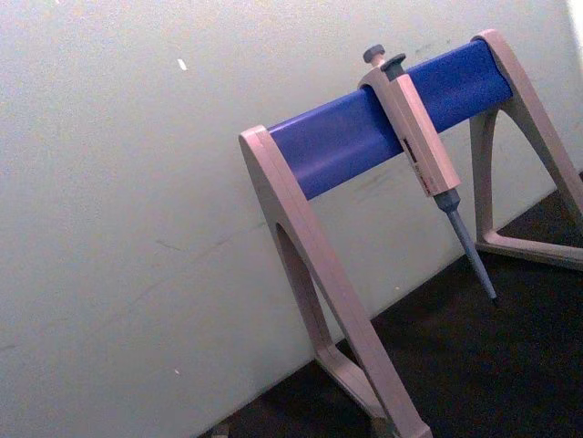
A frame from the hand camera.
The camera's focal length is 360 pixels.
Input: Who is nearer to the camera, the surface at (31, 171) or the surface at (194, 360)?
1: the surface at (31, 171)
2: the surface at (194, 360)
Output: 1
Input: Estimate the distance from the camera to the surface at (568, 339).
1: 0.24m
2: 0.06m
3: 0.49m
4: 0.12m
Output: 1
Input: What's the straight distance from the surface at (568, 339) over to the surface at (127, 317)?
1: 1.31m
2: 0.70m
3: 0.37m
4: 2.45m
Output: 3
Input: Depth estimate for the surface at (230, 113), please.
1: 0.64m
2: 0.36m
Output: 2
Input: camera to the surface at (172, 213) distance pls
1: 0.53m
2: 0.78m
3: 1.17m
4: 0.35m
Output: 4
Input: what is distance of the surface at (127, 317) to the camera
1: 0.36m
2: 0.17m
3: 0.75m
Output: 1
Input: What's the depth to the surface at (278, 403)?
1: 0.64m
2: 0.33m
Output: 2
Input: Say how far the surface at (194, 360) is from the surface at (278, 403).
1: 0.11m
2: 0.17m
Output: 1
